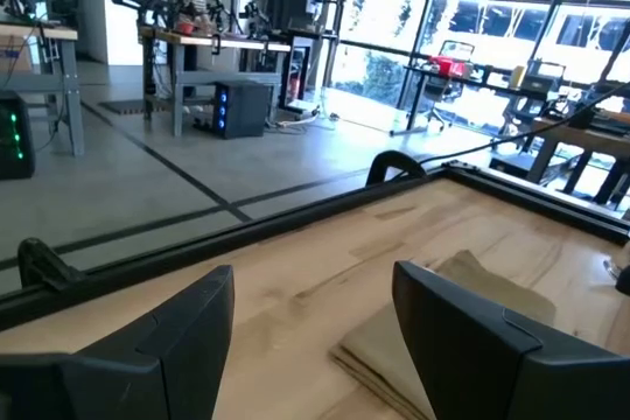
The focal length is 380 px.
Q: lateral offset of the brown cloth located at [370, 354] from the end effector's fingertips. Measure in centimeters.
Right 6.3 cm.
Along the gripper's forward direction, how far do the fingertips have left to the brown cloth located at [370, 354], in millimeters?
145 mm.
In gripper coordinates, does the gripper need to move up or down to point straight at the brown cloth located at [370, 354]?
Down.
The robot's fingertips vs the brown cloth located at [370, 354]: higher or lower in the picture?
Higher.
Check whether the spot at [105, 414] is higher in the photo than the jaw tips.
No.
